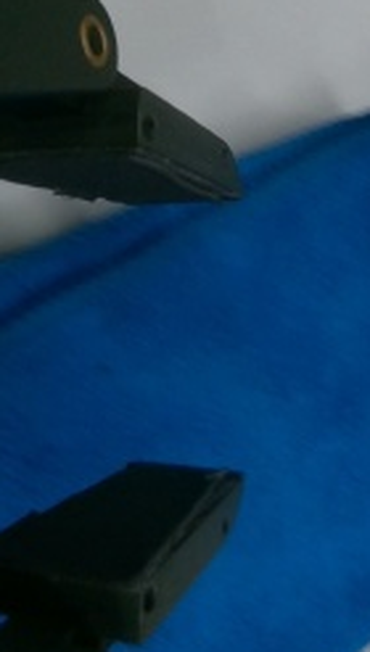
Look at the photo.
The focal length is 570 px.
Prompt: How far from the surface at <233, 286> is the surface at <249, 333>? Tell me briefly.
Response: About 14 mm.

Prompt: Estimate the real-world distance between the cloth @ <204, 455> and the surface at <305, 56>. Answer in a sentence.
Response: I get 107 mm.

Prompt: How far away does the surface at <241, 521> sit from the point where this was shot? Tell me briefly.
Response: About 161 mm.

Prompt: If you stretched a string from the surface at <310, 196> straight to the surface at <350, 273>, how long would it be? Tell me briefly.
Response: Roughly 25 mm.

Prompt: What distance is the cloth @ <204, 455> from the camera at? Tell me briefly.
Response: Close to 146 mm.

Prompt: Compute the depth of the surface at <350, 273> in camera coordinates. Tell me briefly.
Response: Around 154 mm.

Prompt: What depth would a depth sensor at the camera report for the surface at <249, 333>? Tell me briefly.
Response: Around 149 mm.

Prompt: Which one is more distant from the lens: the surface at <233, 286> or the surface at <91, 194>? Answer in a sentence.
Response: My answer is the surface at <233, 286>.

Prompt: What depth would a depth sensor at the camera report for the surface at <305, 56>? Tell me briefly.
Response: Approximately 144 mm.

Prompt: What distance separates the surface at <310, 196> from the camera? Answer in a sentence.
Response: It's 145 mm away.

